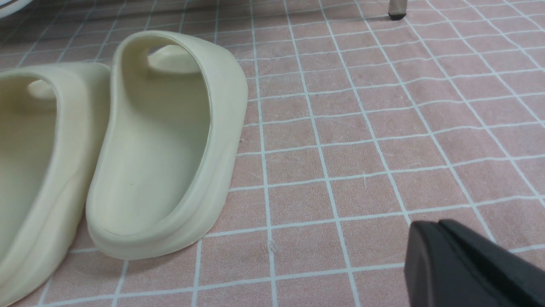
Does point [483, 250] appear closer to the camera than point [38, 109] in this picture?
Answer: Yes.
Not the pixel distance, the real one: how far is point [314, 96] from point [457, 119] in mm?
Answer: Around 133mm, point to point.
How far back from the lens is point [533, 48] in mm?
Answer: Looks like 420mm.
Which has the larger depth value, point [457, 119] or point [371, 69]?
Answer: That would be point [371, 69].
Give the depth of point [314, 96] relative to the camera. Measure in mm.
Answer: Roughly 388mm from the viewpoint.
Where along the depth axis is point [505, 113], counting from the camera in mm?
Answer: Roughly 345mm.
